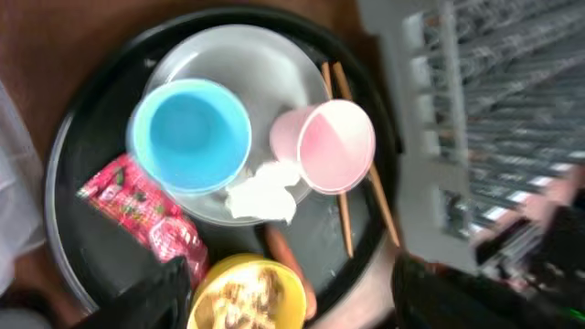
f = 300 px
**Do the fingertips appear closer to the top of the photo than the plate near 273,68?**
no

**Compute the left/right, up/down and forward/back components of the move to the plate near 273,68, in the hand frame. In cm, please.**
left by 1.9 cm, up by 2.8 cm and forward by 24.1 cm

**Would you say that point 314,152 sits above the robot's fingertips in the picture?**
yes

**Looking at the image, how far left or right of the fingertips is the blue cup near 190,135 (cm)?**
left by 8.8 cm

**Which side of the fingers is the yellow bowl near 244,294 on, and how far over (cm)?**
left by 5.1 cm

